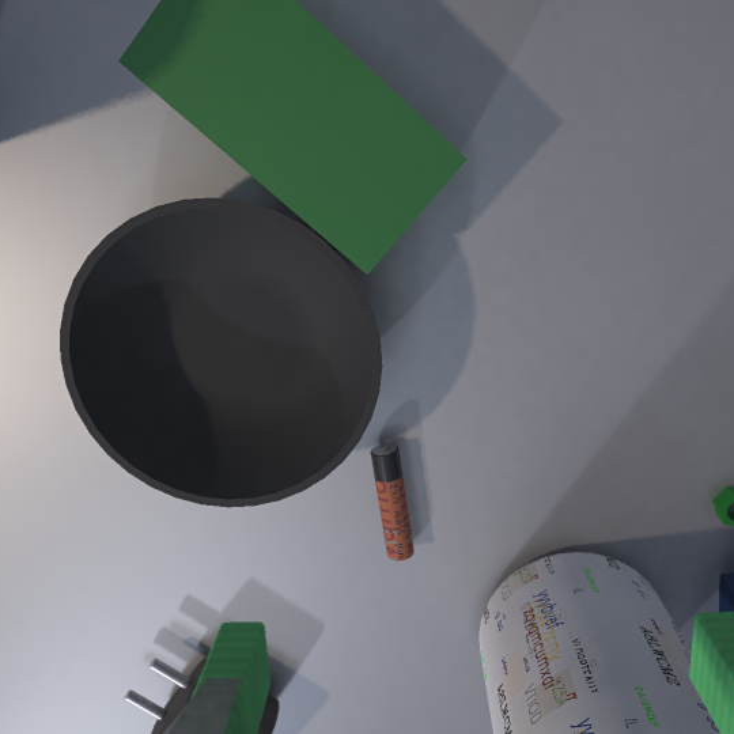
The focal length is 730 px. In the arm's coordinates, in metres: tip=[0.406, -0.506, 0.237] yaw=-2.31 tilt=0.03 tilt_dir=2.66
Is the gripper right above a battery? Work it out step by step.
Battery: at (392, 502)
Spot straight below the gripper: (435, 379)
Error right in the image ≈ -0.018 m
Error up in the image ≈ -0.043 m
Image right, in the arm's axes = (cos(yaw), sin(yaw)) = (cos(-2.31), sin(-2.31)) = (-0.674, -0.739)
Image up, in the arm's axes = (-sin(yaw), cos(yaw)) = (0.739, -0.674)
Move = error right × image right + error up × image up = -0.018 × (-0.674, -0.739) + (-0.043) × (0.739, -0.674) = (-0.020, 0.042) m
Target = tip + move = (0.406, -0.506) + (-0.020, 0.042) = (0.386, -0.464) m
Distance to move = √((-0.020)² + 0.042²) = 0.047 m
Lined up (within 0.02 m)? 0.047 ≥ 0.02, so no
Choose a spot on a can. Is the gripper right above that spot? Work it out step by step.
Can: at (586, 653)
Spot straight below the gripper: (435, 379)
Error right in the image ≈ 0.043 m
Error up in the image ≈ -0.071 m
Image right, in the arm's axes = (cos(yaw), sin(yaw)) = (cos(-2.31), sin(-2.31)) = (-0.674, -0.739)
Image up, in the arm's axes = (-sin(yaw), cos(yaw)) = (0.739, -0.674)
Move = error right × image right + error up × image up = 0.043 × (-0.674, -0.739) + (-0.071) × (0.739, -0.674) = (-0.081, 0.016) m
Target = tip + move = (0.406, -0.506) + (-0.081, 0.016) = (0.325, -0.490) m
Distance to move = √((-0.081)² + 0.016²) = 0.083 m
Lined up (within 0.02 m)? 0.083 ≥ 0.02, so no
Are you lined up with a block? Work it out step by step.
Block: at (296, 116)
Spot straight below the gripper: (435, 379)
Error right in the image ≈ -0.040 m
Error up in the image ≈ 0.090 m
Image right, in the arm's axes = (cos(yaw), sin(yaw)) = (cos(-2.31), sin(-2.31)) = (-0.674, -0.739)
Image up, in the arm's axes = (-sin(yaw), cos(yaw)) = (0.739, -0.674)
Move = error right × image right + error up × image up = -0.040 × (-0.674, -0.739) + 0.090 × (0.739, -0.674) = (0.093, -0.031) m
Target = tip + move = (0.406, -0.506) + (0.093, -0.031) = (0.499, -0.537) m
Distance to move = √(0.093² + (-0.031)²) = 0.098 m
Lined up (within 0.02 m)? 0.098 ≥ 0.02, so no
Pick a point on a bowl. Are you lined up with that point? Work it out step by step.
Bowl: at (220, 352)
Spot straight below the gripper: (435, 379)
Error right in the image ≈ -0.077 m
Error up in the image ≈ 0.013 m
Image right, in the arm's axes = (cos(yaw), sin(yaw)) = (cos(-2.31), sin(-2.31)) = (-0.674, -0.739)
Image up, in the arm's axes = (-sin(yaw), cos(yaw)) = (0.739, -0.674)
Move = error right × image right + error up × image up = -0.077 × (-0.674, -0.739) + 0.013 × (0.739, -0.674) = (0.062, 0.048) m
Target = tip + move = (0.406, -0.506) + (0.062, 0.048) = (0.468, -0.458) m
Distance to move = √(0.062² + 0.048²) = 0.078 m
Lined up (within 0.02 m)? 0.078 ≥ 0.02, so no
